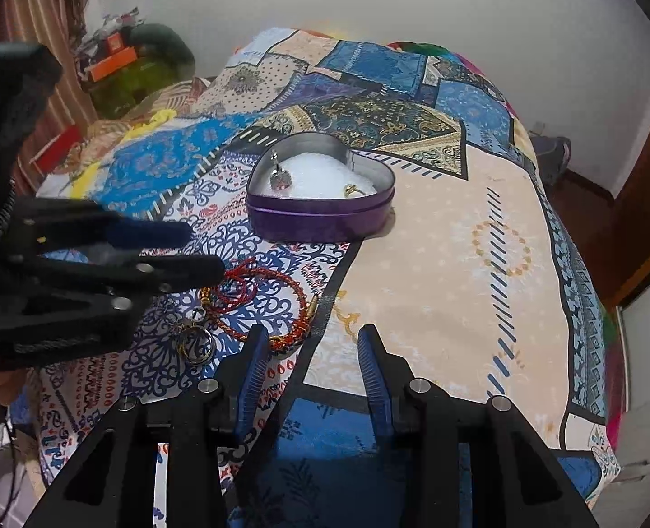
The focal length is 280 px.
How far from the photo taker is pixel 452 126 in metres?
0.28

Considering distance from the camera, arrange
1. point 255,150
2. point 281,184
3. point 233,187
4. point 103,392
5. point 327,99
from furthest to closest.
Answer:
point 327,99 → point 255,150 → point 233,187 → point 281,184 → point 103,392

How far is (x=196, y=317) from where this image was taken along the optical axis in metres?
0.15

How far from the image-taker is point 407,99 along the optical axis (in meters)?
0.52

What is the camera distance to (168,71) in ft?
4.01

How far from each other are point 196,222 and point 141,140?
0.30 meters

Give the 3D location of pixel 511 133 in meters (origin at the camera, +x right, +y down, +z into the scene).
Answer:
(0.434, -0.298, 0.485)

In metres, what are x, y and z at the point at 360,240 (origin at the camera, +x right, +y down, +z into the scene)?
(0.023, -0.016, 0.183)

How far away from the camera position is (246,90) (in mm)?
515

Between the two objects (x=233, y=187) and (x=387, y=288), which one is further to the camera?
(x=233, y=187)

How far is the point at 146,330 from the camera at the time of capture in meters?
0.14

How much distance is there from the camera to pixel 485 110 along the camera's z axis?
49.9 cm

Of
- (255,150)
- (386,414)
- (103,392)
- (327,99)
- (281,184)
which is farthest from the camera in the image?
(327,99)

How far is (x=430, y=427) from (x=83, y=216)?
181 millimetres

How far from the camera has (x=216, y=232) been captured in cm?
18.6

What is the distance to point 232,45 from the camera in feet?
3.87

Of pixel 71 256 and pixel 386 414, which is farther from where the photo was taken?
pixel 71 256

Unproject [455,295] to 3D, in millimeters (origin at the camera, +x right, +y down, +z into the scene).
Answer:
(78, 19, 153)

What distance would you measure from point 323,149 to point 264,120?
4.44 inches

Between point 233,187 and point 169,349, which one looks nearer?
point 169,349

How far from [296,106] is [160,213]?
0.20 m

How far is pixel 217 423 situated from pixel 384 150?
260 millimetres

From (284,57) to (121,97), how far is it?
49.17 inches
